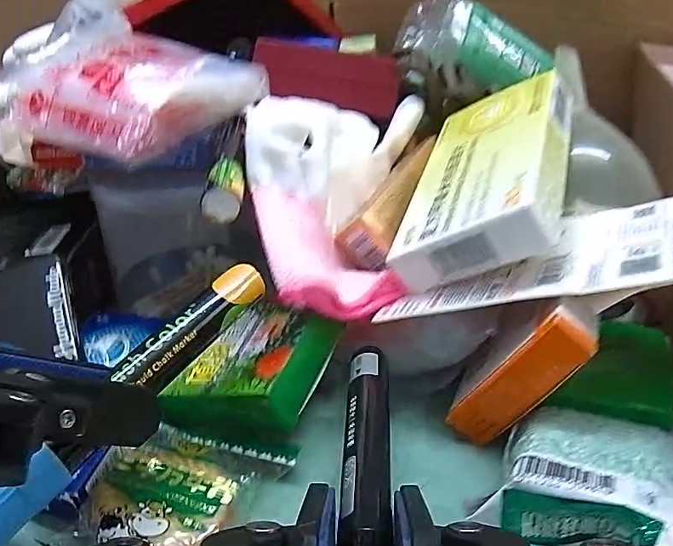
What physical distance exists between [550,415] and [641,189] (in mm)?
124

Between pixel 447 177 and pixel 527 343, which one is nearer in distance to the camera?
pixel 527 343

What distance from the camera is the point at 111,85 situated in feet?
0.829

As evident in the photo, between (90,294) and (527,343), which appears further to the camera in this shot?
(90,294)

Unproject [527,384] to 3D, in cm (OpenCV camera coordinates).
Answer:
(6.8, 3.9, 21.7)

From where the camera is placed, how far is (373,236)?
0.908 feet

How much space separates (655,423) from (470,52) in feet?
0.763

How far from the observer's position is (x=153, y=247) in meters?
0.288

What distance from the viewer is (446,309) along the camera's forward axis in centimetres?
22.9

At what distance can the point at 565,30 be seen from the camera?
16.33 inches

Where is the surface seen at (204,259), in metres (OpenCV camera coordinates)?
(-0.062, -0.007, 0.295)

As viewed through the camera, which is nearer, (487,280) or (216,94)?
(487,280)

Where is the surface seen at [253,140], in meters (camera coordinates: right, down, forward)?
(-0.034, -0.055, 0.258)

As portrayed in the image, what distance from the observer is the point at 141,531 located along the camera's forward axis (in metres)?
0.182

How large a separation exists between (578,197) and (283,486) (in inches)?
7.14

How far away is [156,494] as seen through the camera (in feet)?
0.639

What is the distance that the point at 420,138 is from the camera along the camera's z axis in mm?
340

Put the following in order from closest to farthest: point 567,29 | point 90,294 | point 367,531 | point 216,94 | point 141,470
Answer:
point 367,531 < point 141,470 < point 216,94 < point 90,294 < point 567,29

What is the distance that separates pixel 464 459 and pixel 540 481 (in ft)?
0.152

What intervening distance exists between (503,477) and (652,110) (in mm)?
250

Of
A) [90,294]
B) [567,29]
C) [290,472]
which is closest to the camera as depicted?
[290,472]

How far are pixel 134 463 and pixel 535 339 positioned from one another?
0.145m

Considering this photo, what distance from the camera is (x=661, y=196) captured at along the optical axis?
27.5cm
